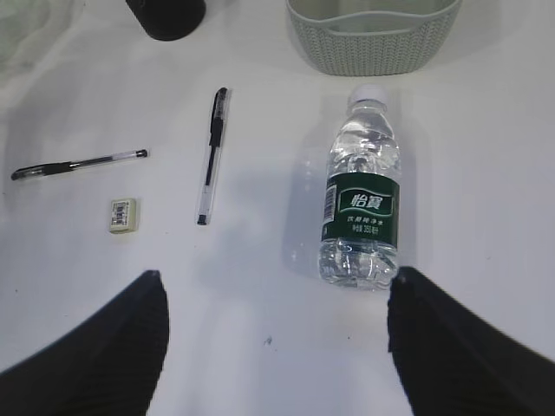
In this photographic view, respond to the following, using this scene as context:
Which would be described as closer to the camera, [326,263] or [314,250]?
[326,263]

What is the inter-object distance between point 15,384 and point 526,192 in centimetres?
38.4

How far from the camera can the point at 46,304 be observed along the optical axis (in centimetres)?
40.7

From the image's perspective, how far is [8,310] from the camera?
412 millimetres

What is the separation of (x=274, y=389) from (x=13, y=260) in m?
0.292

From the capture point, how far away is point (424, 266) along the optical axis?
0.352m

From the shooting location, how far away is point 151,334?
0.104 m

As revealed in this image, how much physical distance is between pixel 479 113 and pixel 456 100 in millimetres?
24

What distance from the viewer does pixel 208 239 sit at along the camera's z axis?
39.9 centimetres

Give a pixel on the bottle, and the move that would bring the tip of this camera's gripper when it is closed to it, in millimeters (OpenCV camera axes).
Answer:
(363, 204), offset (66, -16, 201)

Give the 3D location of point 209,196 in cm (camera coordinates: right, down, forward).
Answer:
(-6.8, 0.5, 41.5)

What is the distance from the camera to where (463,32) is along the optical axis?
0.428 m

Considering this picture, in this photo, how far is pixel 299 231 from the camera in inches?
15.14

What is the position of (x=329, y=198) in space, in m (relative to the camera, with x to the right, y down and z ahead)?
(0.041, 0.005, 0.344)

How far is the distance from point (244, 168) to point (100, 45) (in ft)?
0.853

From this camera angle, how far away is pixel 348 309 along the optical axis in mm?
352

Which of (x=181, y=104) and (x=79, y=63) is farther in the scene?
(x=79, y=63)

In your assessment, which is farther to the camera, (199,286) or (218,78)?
(218,78)
